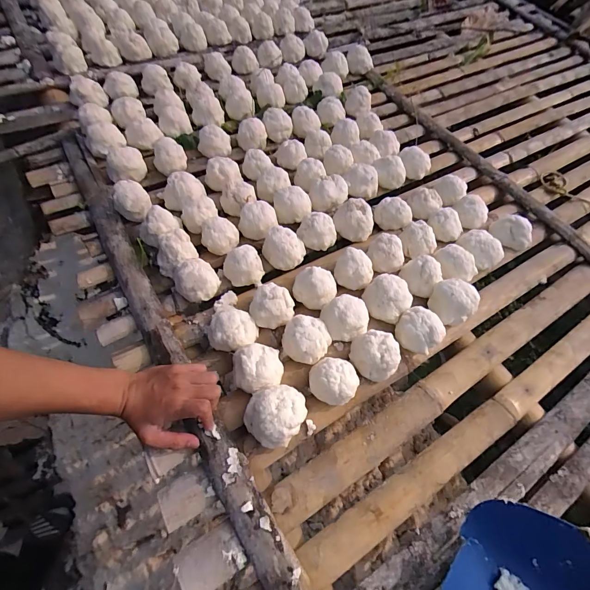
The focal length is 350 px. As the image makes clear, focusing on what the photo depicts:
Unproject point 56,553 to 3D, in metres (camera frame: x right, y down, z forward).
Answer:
(-0.671, 0.727, 0.990)

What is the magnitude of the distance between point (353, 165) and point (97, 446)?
1.056 m

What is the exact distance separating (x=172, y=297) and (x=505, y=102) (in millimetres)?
1103

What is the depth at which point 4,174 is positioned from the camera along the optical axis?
155.1cm

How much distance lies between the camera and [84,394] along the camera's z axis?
41.0 centimetres

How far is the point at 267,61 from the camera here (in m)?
0.957

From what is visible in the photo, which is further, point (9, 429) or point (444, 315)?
point (9, 429)

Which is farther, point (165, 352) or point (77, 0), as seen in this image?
point (77, 0)

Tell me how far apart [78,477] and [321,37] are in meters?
1.431

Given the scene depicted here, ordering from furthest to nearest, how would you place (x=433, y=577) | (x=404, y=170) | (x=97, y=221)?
(x=404, y=170)
(x=97, y=221)
(x=433, y=577)

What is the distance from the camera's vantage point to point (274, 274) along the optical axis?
0.643m

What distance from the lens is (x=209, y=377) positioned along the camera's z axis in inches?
18.90

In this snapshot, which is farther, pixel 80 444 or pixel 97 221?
pixel 80 444

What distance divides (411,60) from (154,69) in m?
0.779

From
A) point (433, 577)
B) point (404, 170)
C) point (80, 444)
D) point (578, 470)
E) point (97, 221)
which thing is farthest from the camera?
point (80, 444)

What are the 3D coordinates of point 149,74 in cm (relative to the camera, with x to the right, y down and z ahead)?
(-33.7, -50.9, 81.5)

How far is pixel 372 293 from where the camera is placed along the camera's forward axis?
1.927 feet

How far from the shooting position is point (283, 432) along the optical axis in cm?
45.1

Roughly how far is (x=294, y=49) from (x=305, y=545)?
113.5 centimetres

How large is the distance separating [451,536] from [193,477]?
341 millimetres

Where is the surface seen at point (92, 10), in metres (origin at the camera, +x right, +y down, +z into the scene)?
(-0.543, -0.762, 0.944)

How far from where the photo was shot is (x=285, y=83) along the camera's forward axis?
0.870 meters

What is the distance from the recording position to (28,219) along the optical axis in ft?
5.215
